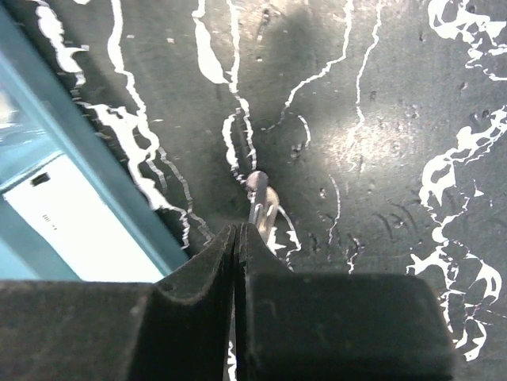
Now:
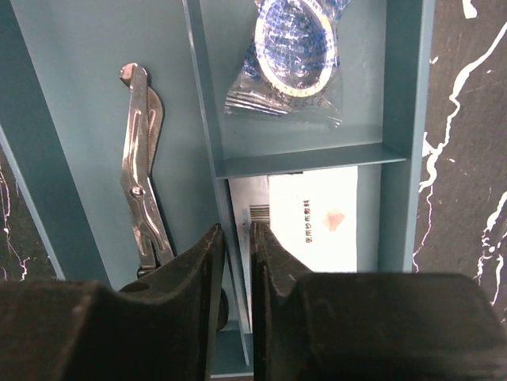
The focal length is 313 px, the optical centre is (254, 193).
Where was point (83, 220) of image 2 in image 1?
out of view
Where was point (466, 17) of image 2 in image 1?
[80, 4]
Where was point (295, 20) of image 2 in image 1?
out of view
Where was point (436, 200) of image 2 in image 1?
[171, 158]
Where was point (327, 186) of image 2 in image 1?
[74, 179]
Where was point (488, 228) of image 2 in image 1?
[234, 165]
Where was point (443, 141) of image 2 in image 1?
[139, 108]
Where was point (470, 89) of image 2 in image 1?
[127, 57]
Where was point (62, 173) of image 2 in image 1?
out of view
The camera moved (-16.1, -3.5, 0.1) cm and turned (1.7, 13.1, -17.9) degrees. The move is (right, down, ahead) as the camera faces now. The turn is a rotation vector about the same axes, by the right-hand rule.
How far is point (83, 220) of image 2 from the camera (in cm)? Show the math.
Match in image 1: out of view, so can't triangulate
Depth: about 15.4 cm
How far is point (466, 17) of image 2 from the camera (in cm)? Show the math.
Match in image 1: (80, 4)
Lens distortion: small
Without the rotation = (80, 4) rotated by (-1.7, -13.1, 17.9) degrees = (57, -71)
Parallax in x = 57 - 466 = -409 px
Pixels from centre = 57 - 254 = -197 px
Depth = (focal length * move right - pixels from centre * move ahead) / parallax = (313 * (-16.1) - (-197) * 0.1) / (-409) = (-5039.3 - (-19.7)) / (-409) = -5019.6 / (-409) = 12.3 cm
